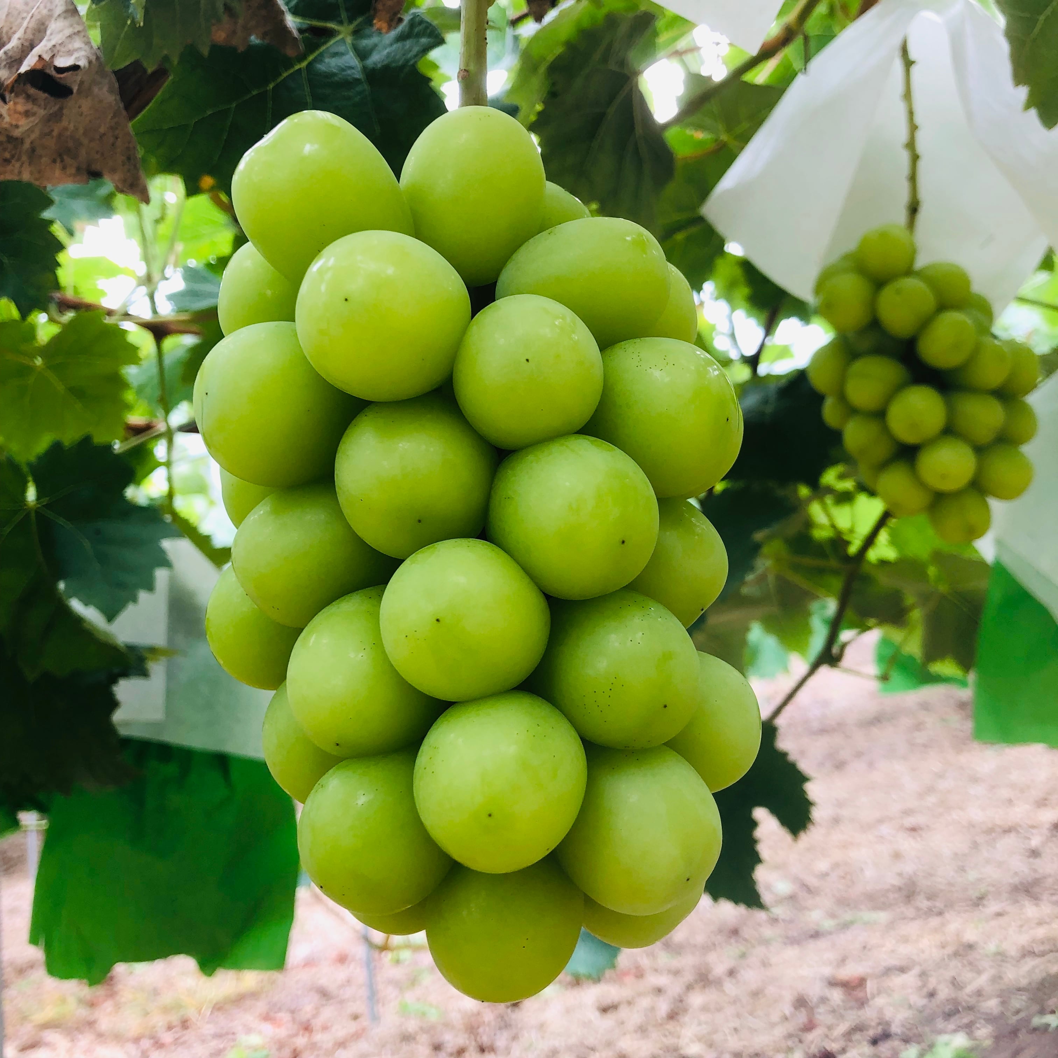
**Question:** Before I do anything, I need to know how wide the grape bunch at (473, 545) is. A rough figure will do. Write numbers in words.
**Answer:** ten centimetres

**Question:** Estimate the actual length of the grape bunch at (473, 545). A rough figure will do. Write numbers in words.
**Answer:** seventeen centimetres

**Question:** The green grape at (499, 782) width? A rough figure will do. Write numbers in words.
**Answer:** three centimetres

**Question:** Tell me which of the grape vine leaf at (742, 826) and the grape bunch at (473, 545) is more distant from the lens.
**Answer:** the grape vine leaf

